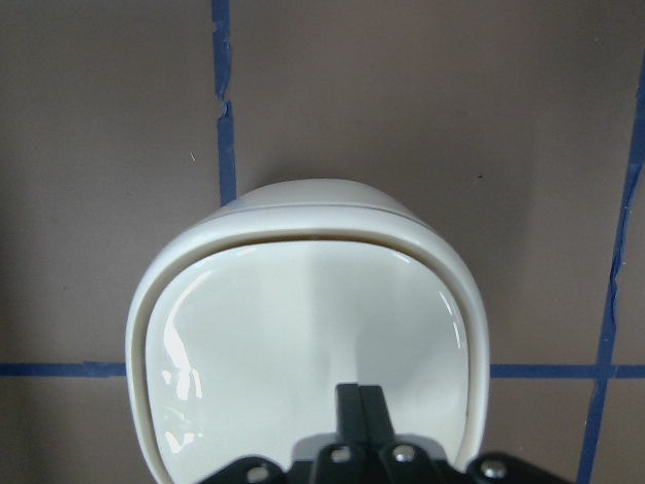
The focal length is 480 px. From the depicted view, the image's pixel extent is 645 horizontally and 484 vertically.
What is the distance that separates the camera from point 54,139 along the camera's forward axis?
0.283 m

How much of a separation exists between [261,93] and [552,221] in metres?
0.189

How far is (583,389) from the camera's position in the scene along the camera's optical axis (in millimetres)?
318

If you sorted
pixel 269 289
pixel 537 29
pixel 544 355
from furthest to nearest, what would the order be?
pixel 544 355 > pixel 537 29 > pixel 269 289

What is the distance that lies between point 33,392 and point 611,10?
0.428 metres

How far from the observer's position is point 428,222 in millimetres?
291

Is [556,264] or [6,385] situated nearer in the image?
[556,264]

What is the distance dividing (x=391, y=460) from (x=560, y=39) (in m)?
0.252

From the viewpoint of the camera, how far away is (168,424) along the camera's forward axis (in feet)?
0.576

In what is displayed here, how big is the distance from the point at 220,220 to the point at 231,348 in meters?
0.044

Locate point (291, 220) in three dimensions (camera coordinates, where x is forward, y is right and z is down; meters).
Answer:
(0.156, -0.010, -0.007)

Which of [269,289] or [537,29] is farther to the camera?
[537,29]

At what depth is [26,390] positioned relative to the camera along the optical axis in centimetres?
32.6

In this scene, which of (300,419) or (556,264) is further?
(556,264)

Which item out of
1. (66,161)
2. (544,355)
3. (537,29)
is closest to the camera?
(537,29)

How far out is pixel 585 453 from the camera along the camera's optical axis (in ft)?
1.082

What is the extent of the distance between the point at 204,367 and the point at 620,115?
265mm

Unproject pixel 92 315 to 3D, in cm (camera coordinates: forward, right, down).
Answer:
(31.1, -14.9, 4.7)

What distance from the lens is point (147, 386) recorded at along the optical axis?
173 mm

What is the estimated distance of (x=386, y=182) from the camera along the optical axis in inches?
11.25

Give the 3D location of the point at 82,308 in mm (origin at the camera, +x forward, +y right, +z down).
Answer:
(310, -155, 43)

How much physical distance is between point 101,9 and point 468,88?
0.209 m

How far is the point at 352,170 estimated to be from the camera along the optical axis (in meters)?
0.284
